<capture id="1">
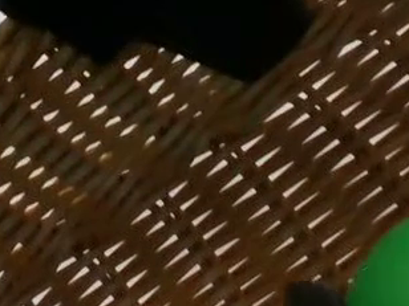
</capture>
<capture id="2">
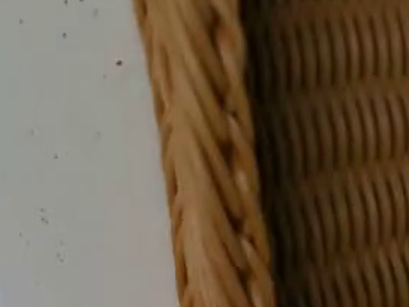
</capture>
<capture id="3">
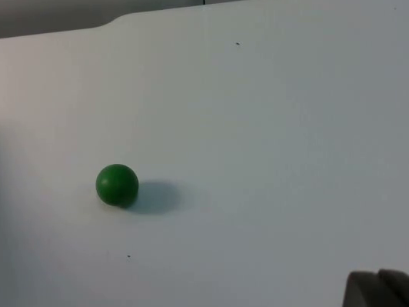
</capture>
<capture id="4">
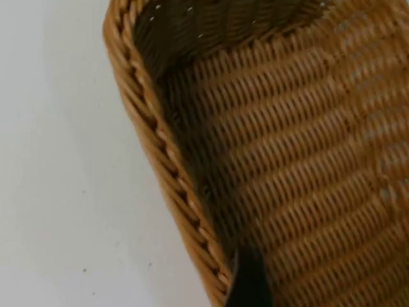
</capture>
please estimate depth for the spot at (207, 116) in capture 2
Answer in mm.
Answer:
185 millimetres
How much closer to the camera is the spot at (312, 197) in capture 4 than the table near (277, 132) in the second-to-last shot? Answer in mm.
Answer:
281 millimetres
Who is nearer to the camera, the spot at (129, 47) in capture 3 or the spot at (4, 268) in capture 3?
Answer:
the spot at (4, 268) in capture 3
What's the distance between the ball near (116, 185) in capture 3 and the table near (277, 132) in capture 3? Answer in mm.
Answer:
204 millimetres
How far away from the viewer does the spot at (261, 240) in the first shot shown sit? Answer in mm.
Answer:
212 millimetres
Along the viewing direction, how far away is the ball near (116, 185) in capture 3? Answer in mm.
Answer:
451 millimetres
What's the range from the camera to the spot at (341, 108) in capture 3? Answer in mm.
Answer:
575 millimetres
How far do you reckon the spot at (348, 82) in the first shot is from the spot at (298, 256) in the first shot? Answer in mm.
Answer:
47 millimetres
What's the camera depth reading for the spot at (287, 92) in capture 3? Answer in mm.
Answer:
597 millimetres
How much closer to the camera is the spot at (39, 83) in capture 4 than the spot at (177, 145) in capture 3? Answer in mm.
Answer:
309 millimetres
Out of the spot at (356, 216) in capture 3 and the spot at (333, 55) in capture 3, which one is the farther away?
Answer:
the spot at (333, 55) in capture 3
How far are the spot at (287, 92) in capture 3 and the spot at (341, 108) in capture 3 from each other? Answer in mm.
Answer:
68 millimetres
